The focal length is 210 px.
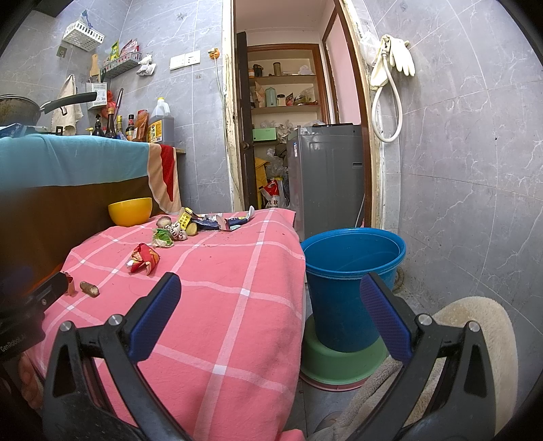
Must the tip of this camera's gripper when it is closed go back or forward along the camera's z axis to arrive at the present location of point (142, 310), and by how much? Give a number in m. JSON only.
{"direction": "back", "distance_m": 0.057}

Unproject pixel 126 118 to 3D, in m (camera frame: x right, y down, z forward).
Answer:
(-0.767, -0.533, 0.851)

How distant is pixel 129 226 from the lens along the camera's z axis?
1.523 ft

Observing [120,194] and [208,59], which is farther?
[208,59]

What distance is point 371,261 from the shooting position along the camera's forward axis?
539 mm

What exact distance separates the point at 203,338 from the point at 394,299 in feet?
0.50

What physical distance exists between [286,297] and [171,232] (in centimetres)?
24.3

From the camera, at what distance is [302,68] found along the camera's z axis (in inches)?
74.33

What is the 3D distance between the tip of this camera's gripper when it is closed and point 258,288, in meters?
0.11

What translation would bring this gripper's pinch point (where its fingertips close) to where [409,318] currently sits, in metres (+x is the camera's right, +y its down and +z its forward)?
(0.058, 0.006, -0.065)

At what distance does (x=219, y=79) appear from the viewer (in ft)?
2.72

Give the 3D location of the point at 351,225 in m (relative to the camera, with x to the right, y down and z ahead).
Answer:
(0.581, 0.062, 1.367)

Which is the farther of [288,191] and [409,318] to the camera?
[288,191]

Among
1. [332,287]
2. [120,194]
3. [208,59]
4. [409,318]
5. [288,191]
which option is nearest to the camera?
[409,318]

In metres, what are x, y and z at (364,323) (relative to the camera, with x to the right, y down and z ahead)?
(0.223, 0.245, 0.395)

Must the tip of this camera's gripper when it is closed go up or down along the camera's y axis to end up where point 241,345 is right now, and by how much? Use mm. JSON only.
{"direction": "down", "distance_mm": 74}

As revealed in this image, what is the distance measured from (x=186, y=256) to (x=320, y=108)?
86.87 inches

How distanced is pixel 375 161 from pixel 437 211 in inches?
16.14

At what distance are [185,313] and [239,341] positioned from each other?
62 millimetres

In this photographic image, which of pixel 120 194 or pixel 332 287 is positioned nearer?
pixel 332 287

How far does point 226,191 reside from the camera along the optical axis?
95.5 centimetres

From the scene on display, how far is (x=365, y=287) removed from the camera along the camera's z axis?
10.4 cm

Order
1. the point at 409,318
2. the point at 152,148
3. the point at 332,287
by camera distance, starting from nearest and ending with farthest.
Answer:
the point at 409,318
the point at 332,287
the point at 152,148

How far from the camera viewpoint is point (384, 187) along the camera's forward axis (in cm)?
91.8

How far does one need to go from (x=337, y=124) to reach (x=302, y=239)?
813 mm

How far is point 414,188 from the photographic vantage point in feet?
2.54

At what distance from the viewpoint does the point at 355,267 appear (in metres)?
0.58
